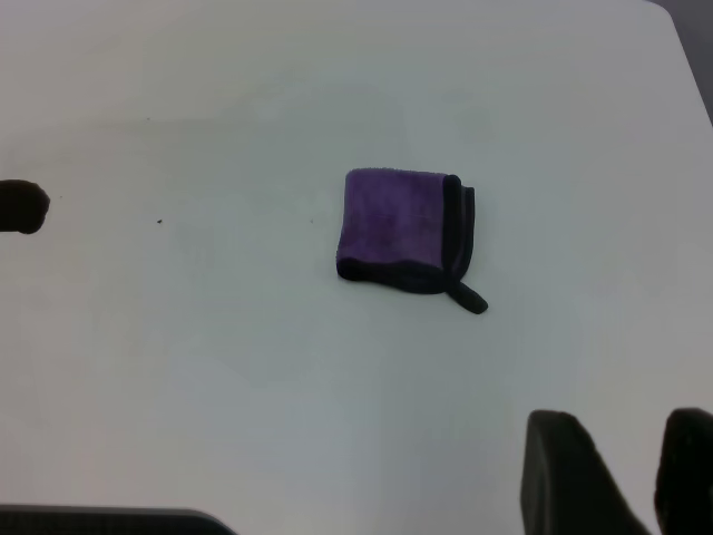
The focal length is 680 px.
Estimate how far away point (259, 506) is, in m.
0.462
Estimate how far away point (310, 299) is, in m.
0.551
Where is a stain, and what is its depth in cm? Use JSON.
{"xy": [21, 207], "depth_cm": 59.9}
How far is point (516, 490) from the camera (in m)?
0.469
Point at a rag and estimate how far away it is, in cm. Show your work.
Position in the image: (394, 223)
Edge pixels: (341, 229), (473, 245)
Span in the image = sqrt((473 - 341)^2 + (245 - 229)^2) = 133 px
Physical span ≈ 11.2 cm
Distance from the camera = focal length * physical span / span in the image = 680 * 11.2 / 133 = 57.3 cm
